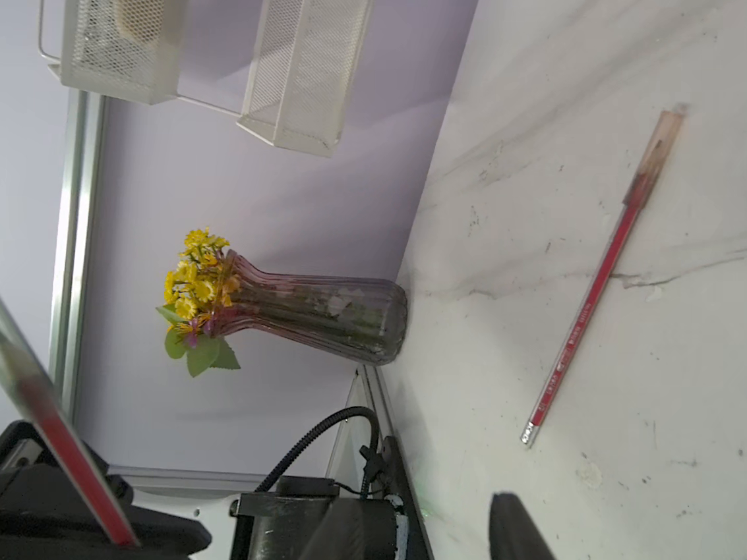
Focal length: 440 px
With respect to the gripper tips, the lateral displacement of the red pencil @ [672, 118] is 12.5 cm right.
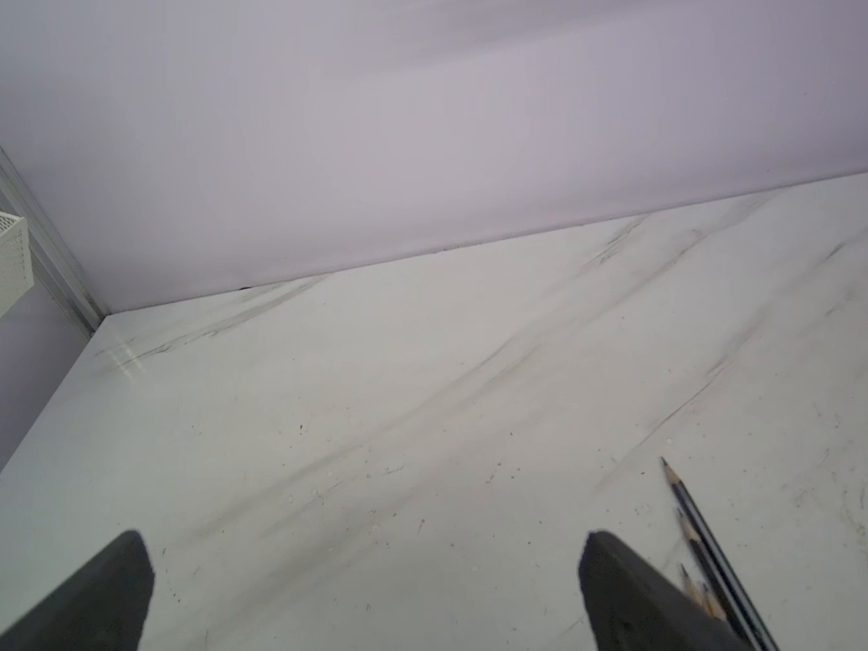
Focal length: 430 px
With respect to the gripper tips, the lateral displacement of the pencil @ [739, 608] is 19.2 cm right.
